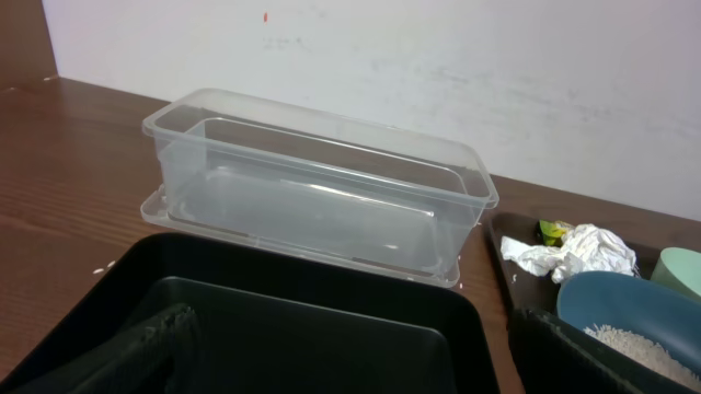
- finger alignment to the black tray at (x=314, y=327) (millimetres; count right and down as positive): (-30, +144)
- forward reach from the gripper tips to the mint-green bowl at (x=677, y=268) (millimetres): 235
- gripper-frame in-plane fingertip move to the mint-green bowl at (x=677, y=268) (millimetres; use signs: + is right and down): (+346, +161)
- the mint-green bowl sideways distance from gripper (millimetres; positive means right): +346
